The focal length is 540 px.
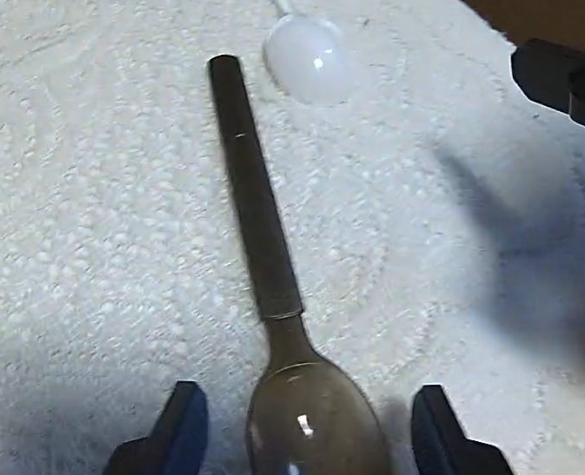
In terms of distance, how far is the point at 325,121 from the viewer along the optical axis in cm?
18.5

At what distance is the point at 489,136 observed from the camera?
194 mm

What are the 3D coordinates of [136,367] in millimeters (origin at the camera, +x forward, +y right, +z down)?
(133, -41, 34)

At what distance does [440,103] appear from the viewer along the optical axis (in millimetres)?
199

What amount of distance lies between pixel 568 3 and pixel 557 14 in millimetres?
25

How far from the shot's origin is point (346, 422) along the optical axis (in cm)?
12.0

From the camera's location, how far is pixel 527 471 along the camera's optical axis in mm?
131

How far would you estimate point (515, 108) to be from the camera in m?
0.206

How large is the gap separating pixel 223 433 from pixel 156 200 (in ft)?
0.239

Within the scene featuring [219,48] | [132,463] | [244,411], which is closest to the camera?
[132,463]

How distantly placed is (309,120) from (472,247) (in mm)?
71

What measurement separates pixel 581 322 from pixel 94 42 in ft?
0.679

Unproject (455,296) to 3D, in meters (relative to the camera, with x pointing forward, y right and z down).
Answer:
(0.156, 0.050, 0.018)

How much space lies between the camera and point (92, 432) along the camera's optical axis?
0.402 ft

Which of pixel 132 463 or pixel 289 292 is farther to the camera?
pixel 289 292

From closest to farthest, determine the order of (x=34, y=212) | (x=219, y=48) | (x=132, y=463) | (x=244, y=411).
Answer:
(x=132, y=463)
(x=244, y=411)
(x=34, y=212)
(x=219, y=48)

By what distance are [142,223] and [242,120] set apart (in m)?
0.049

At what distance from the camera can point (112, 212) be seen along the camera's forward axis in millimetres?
155

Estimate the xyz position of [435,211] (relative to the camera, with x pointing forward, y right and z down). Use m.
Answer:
(0.172, 0.047, -0.009)

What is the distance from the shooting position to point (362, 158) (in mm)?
179

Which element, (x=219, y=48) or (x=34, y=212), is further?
(x=219, y=48)

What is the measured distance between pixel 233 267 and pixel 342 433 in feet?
0.189

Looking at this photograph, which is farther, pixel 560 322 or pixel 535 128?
pixel 535 128
